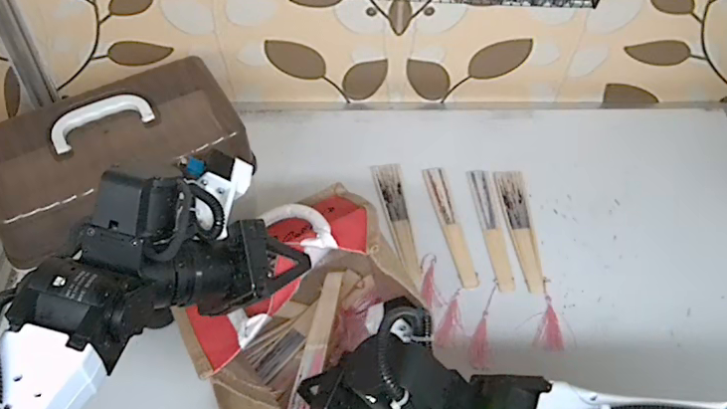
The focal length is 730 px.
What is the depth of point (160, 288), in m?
0.60
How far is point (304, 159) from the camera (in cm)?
122.3
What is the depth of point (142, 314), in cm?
54.9
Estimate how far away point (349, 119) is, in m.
1.22
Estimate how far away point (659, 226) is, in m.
1.07
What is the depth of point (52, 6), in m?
1.11
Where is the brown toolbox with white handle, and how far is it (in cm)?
(48, 162), 89.3 cm
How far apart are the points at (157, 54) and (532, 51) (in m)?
0.60
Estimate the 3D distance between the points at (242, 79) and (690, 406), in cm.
89.2
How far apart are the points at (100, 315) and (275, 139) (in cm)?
74.5
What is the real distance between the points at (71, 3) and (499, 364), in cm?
81.3
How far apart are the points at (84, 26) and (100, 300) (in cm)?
75.5
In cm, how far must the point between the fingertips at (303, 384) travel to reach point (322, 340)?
5.2
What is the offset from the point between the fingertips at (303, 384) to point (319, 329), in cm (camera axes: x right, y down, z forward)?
1.5, -4.9, 4.5
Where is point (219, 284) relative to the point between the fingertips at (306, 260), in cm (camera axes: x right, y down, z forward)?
-7.0, 1.1, -9.4
